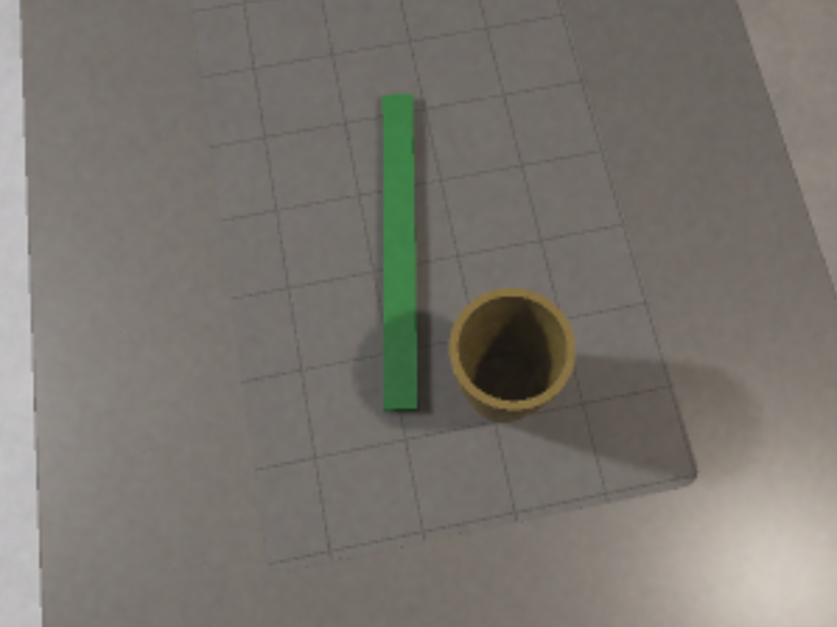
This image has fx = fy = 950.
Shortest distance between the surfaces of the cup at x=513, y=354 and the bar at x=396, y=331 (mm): 30 mm
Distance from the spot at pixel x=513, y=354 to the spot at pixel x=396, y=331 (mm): 78 mm
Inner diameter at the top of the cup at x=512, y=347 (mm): 61 mm
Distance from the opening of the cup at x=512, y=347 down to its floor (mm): 89 mm
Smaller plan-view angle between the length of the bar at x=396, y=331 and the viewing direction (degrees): 4 deg
